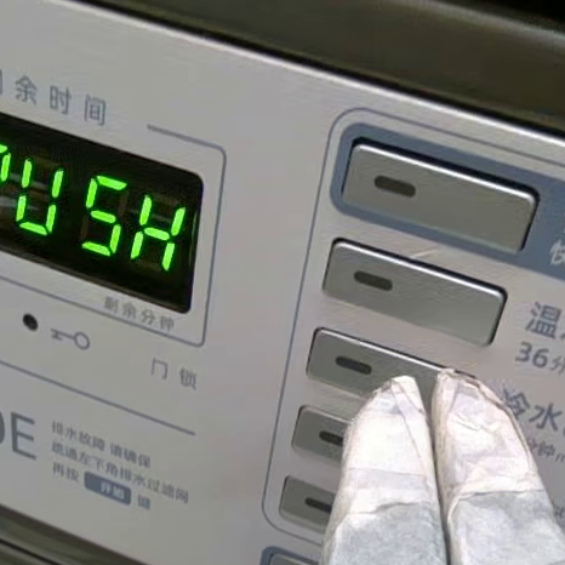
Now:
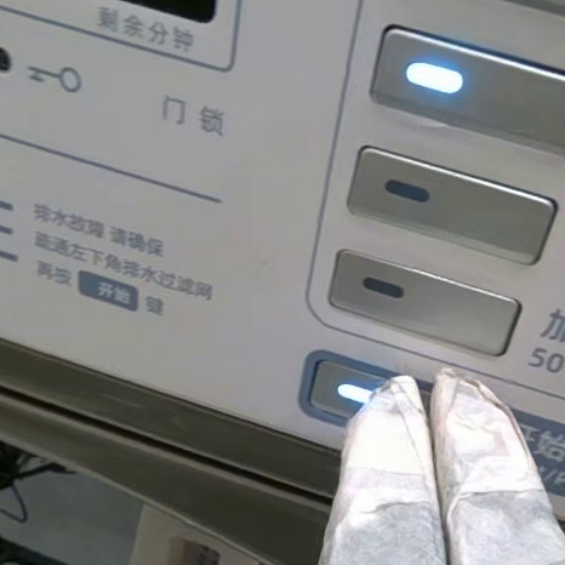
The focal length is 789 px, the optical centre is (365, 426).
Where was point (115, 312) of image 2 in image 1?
[113, 504]
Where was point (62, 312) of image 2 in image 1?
[70, 499]
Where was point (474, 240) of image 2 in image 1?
hidden
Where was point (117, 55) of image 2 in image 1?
[117, 328]
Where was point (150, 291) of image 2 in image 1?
[141, 492]
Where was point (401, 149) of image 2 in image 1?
[330, 410]
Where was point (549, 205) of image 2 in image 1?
hidden
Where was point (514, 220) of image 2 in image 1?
hidden
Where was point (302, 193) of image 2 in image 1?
[257, 433]
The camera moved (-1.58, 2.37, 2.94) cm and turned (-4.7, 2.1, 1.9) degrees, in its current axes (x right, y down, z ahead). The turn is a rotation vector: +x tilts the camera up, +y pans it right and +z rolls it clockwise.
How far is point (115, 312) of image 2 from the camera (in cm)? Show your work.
Match in image 1: (113, 504)
Lens distortion: small
With the camera's turn undone = (113, 504) rotated by (4.7, -2.1, -1.9) degrees = (84, 448)
Parallax in y = 448 − 312 = 136 px
Pixels from centre = 448 − 426 = 22 px
Depth = (focal length × move down − pixels from centre × move ahead) ÷ parallax = (789 × 2.37 − 22 × 2.94) ÷ 136 = (1869.93 − 64.68) ÷ 136 = 1805.25 ÷ 136 = 13.3 cm
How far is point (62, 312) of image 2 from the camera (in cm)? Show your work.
Match in image 1: (70, 499)
Lens distortion: small
With the camera's turn undone = (70, 499) rotated by (4.7, -2.1, -1.9) degrees = (40, 445)
Parallax in y = 445 − 312 = 133 px
Pixels from centre = 445 − 426 = 19 px
Depth = (focal length × move down − pixels from centre × move ahead) ÷ parallax = (789 × 2.37 − 19 × 2.94) ÷ 133 = (1869.93 − 55.86) ÷ 133 = 1814.07 ÷ 133 = 13.6 cm
